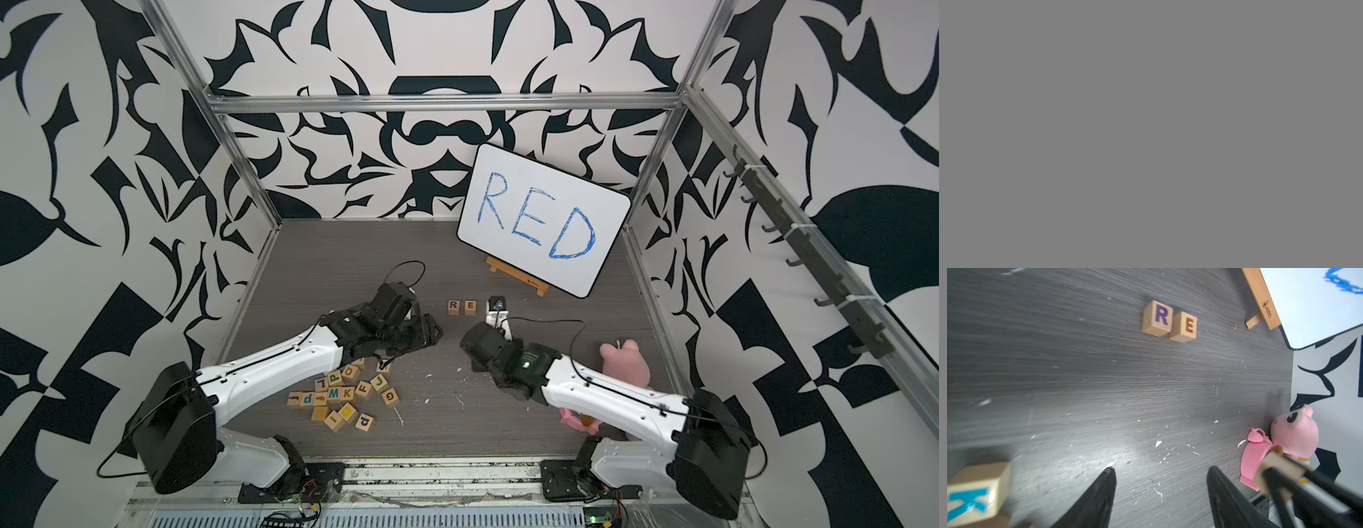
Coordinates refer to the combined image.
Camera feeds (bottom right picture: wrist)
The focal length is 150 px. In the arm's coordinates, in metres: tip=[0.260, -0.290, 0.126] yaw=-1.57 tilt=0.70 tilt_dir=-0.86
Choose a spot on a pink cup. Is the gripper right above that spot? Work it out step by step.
Pink cup: pixel (1255, 459)
Where the gripper would land: (1112, 433)
Gap right in the picture ~ 0.311 m
Gap up in the picture ~ -0.096 m
Picture right, in the arm's axes = (cos(yaw), sin(yaw)) = (cos(-1.57), sin(-1.57)) = (0.001, -1.000)
Picture up, in the arm's axes = (-sin(yaw), cos(yaw)) = (1.000, 0.001)
Move = gap right * picture right + gap up * picture up = 0.311 * (0.001, -1.000) + (-0.096) * (1.000, 0.001) = (-0.096, -0.311) m
Target = tip + move = (0.260, -0.290) + (-0.096, -0.311) = (0.164, -0.601) m
Distance to move = sqrt((-0.096)**2 + (-0.311)**2) = 0.325 m
Lined up (within 0.02 m)? 0.325 >= 0.02, so no
